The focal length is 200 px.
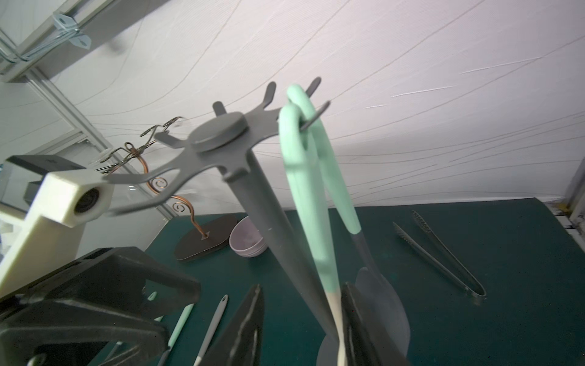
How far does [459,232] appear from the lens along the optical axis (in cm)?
43.5

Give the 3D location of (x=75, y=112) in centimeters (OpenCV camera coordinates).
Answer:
(-66.8, -18.4, 61.1)

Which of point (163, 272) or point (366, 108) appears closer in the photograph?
point (163, 272)

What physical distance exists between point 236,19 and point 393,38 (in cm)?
27.5

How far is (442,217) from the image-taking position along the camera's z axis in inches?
18.64

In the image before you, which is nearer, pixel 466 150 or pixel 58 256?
pixel 58 256

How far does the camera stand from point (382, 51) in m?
0.349

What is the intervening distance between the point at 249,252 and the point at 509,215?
0.583 metres

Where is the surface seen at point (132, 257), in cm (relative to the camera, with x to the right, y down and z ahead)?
(-14.7, 6.5, 18.1)

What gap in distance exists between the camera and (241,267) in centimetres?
55.3

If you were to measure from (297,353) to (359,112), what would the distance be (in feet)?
1.458

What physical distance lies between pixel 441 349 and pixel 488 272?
0.160 m

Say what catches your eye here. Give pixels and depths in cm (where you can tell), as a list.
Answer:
- star crown (218, 129)
- lilac bowl (247, 237): 57.9 cm

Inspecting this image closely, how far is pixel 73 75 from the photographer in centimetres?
54.5

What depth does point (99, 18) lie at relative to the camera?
16.85 inches

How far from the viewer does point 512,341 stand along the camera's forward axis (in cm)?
29.8

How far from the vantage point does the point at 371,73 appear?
14.70 inches

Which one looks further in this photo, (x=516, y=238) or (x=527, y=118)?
(x=516, y=238)
